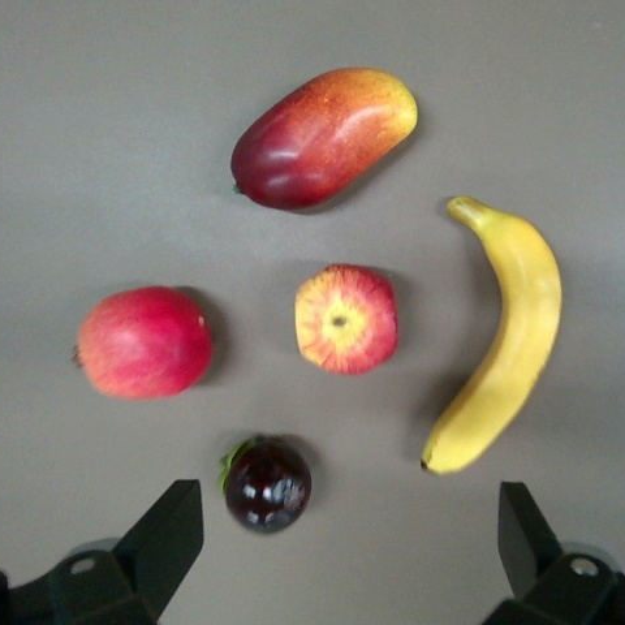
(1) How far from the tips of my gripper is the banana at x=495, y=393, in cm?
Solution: That's about 18.5 cm.
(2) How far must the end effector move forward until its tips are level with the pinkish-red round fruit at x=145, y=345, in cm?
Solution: 13.9 cm along the approach axis.
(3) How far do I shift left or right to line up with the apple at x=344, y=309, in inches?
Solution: 0.5 in left, roughly.
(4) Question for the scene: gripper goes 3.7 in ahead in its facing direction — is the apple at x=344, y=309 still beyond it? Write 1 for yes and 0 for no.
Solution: 1
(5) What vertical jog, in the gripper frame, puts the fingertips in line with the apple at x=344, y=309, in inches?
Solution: The gripper should go 2.2 in up.
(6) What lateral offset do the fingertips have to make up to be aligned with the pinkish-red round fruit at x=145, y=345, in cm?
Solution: Best guess: 13.1 cm left.
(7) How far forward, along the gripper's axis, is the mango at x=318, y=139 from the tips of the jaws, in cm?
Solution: Roughly 14.4 cm.
